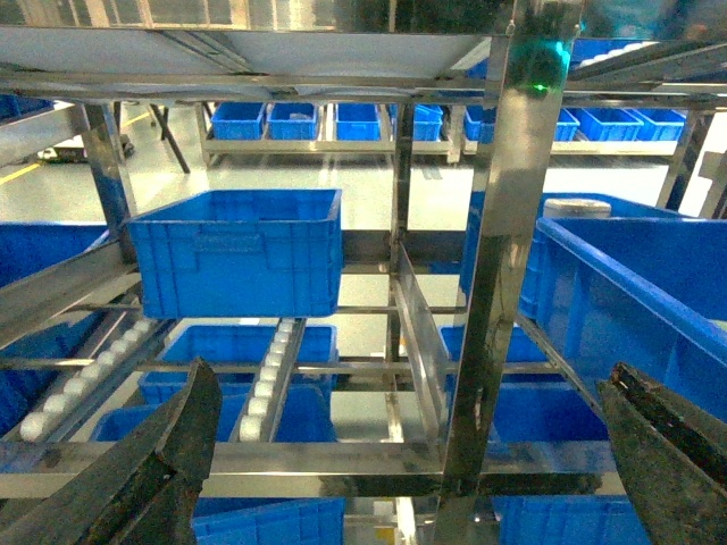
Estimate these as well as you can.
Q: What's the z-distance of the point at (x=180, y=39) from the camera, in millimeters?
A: 309 mm.
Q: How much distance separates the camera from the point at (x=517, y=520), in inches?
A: 29.4 in.
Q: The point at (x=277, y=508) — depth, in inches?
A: 26.9 in.
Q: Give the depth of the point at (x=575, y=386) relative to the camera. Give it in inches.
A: 22.7 in.
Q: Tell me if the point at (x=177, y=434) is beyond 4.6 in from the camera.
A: No.
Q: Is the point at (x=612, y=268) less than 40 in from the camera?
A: Yes.
